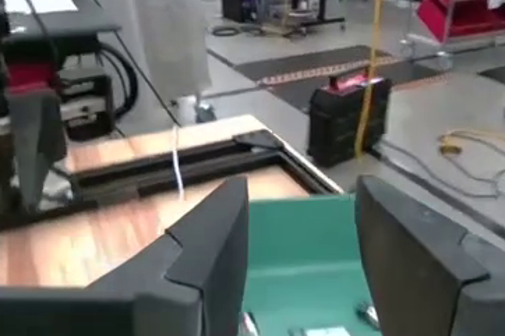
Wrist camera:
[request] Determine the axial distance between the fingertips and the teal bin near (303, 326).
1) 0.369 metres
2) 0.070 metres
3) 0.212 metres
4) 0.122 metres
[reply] 3
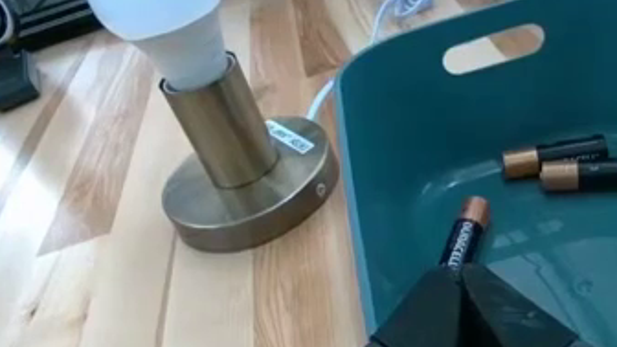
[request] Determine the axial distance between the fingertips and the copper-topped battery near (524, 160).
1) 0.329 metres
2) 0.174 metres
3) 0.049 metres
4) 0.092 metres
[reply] 2
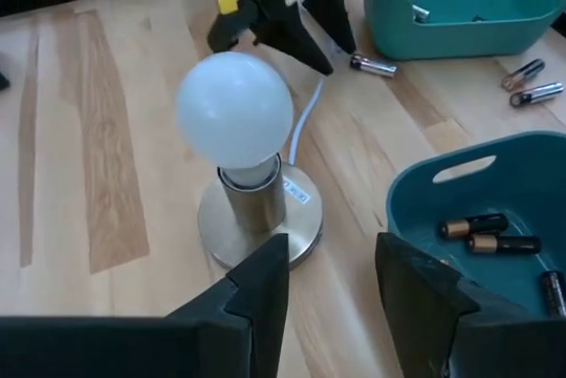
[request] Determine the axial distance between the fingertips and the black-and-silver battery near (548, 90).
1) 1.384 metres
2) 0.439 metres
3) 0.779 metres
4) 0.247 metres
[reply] 4
